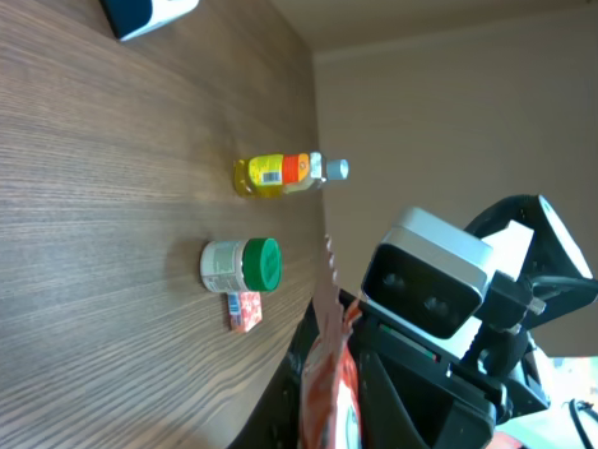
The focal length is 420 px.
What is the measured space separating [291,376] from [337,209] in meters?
0.96

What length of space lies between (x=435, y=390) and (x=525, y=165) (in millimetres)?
904

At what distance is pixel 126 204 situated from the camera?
404mm

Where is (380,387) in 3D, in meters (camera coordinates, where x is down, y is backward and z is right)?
(0.029, -0.073, 0.015)

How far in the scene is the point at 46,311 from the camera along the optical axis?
0.32 meters

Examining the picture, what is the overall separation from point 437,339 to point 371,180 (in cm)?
85.2

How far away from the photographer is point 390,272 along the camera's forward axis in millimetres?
157

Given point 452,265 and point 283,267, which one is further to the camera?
point 283,267

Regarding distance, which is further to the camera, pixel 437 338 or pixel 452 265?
pixel 437 338

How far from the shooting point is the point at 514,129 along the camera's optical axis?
91.8cm

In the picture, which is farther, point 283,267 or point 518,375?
point 283,267

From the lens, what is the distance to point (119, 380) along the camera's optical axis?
14.96 inches

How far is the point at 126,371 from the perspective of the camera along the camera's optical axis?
1.275 ft

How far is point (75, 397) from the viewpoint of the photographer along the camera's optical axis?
337 mm

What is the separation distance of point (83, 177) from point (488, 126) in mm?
869

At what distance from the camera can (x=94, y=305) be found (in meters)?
0.36

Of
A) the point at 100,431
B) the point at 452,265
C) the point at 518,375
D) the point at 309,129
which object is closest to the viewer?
the point at 452,265

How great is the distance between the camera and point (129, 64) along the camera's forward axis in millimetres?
419

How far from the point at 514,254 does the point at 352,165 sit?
87.9cm

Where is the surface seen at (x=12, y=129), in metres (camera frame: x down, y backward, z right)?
(-0.066, -0.304, -0.200)

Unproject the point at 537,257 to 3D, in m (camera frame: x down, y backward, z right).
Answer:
(0.017, -0.211, 0.128)

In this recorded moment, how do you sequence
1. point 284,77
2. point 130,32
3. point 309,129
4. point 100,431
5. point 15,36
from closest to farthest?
point 15,36 < point 100,431 < point 130,32 < point 284,77 < point 309,129

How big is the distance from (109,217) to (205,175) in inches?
6.83
